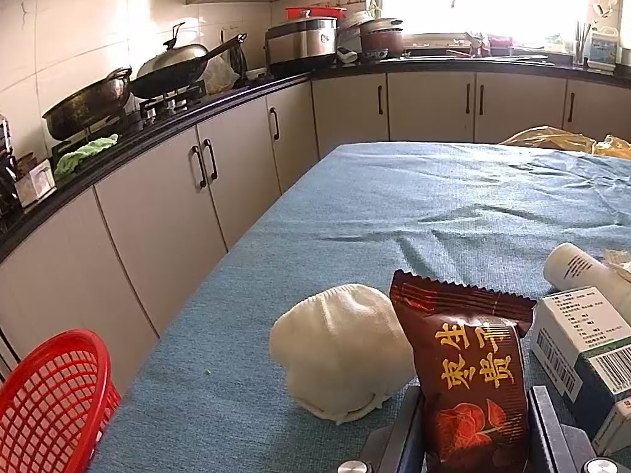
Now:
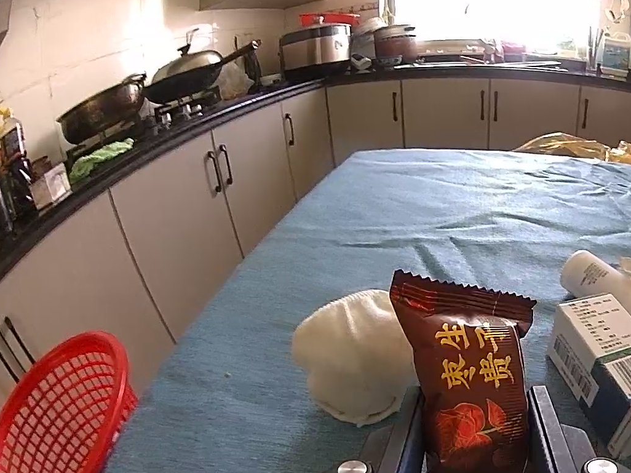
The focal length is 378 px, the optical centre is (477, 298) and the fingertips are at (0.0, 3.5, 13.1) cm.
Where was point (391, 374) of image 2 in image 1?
[371, 370]
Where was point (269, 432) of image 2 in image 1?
[249, 431]
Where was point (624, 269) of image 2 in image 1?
[609, 261]
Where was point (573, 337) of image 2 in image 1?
[556, 331]
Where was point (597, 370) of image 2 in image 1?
[581, 365]
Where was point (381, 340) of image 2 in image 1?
[360, 336]
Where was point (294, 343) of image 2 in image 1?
[272, 339]
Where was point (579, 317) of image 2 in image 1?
[562, 311]
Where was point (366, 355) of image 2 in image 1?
[344, 351]
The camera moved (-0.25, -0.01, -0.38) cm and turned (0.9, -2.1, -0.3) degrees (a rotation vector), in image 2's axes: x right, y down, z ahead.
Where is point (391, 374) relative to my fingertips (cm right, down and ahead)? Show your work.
Same point in image 1: (371, 370)
Lens distortion: small
With the camera's turn undone = (371, 370) rotated by (-0.9, 2.1, 0.3) degrees = (385, 375)
Disparity in x = 385 - 391 = -6 px, too small to triangulate
Estimated depth ≈ 15.3 cm
Right of the camera ≈ -3.6 cm
Down from the camera ≈ 3.2 cm
Offset = (right, down, depth) - fingertips = (-3.6, 3.2, 15.3) - (0.0, 3.5, 13.1) = (-3.6, -0.3, 2.2) cm
Is that point where the fingertips would close? no
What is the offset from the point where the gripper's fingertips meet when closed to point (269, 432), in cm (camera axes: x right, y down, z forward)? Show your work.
Same point in image 1: (249, 431)
Lens distortion: too large to triangulate
Estimated depth ≈ 15.5 cm
Right of the camera ≈ -10.1 cm
Down from the camera ≈ 6.5 cm
Offset = (right, down, depth) - fingertips = (-10.1, 6.5, 15.5) - (0.0, 3.5, 13.1) = (-10.1, 3.0, 2.4) cm
Is that point where the fingertips would close? no
